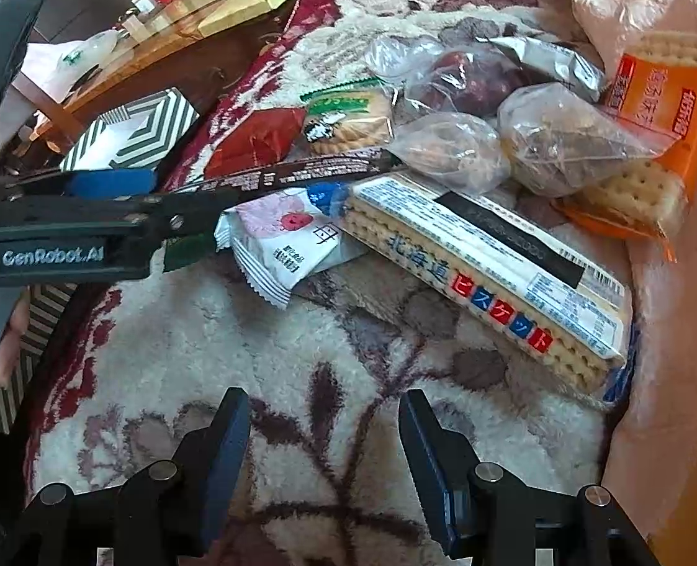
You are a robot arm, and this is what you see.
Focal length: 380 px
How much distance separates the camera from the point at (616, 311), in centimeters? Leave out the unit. 10.3
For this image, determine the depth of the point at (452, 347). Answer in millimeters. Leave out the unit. 144
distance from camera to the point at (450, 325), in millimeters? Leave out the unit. 139
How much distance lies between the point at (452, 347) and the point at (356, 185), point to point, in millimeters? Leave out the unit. 71
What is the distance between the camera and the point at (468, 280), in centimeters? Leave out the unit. 11.4
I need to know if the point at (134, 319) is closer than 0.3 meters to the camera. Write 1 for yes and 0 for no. 1
